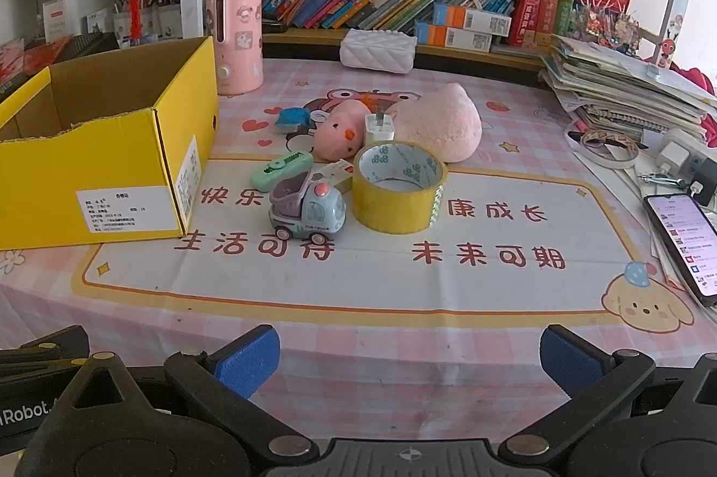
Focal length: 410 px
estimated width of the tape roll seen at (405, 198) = 73 mm
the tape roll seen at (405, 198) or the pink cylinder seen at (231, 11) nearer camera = the tape roll
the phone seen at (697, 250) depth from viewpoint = 345 mm
